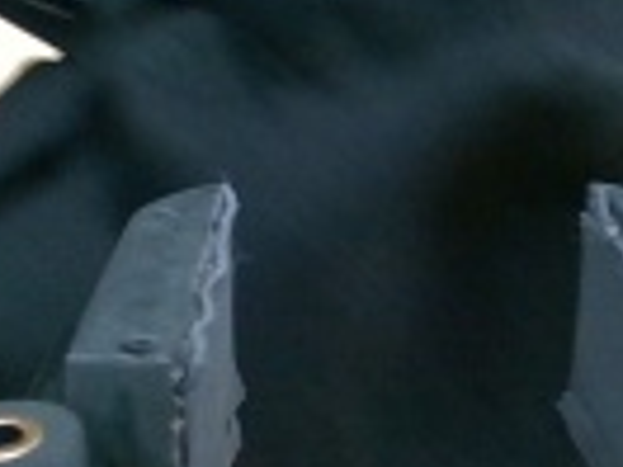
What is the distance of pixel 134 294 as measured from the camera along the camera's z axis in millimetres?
82

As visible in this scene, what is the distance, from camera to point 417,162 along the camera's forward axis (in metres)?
0.170

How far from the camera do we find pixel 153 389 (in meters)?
0.072

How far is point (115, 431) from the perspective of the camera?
7.3 centimetres

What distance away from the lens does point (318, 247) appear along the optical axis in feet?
0.558

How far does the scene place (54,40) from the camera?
211mm

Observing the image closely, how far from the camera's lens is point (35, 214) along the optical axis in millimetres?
183
